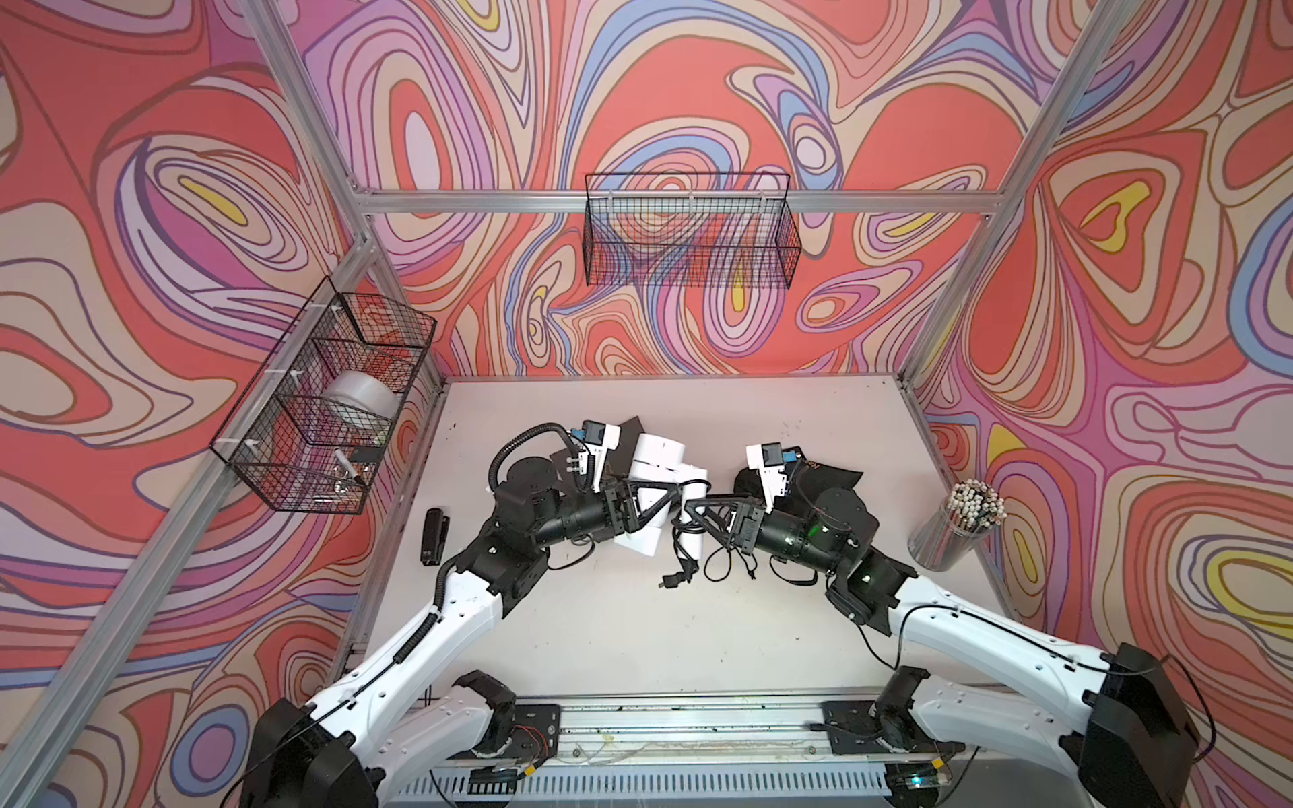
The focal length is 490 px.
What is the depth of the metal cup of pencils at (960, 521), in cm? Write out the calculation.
True size ≈ 15.5 cm
Edge pixels: (928, 553), (991, 489)
Size in pixels = √((991 - 928)² + (553 - 489)²) = 90 px
Distance from the camera = focal length · true size / size in pixels = 490 · 15.5 / 90 = 84.4 cm
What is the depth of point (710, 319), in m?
1.15
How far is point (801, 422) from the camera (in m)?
1.15
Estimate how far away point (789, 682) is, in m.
0.80
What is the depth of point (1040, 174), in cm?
85.3
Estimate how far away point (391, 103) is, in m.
0.80
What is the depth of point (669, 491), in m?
0.65
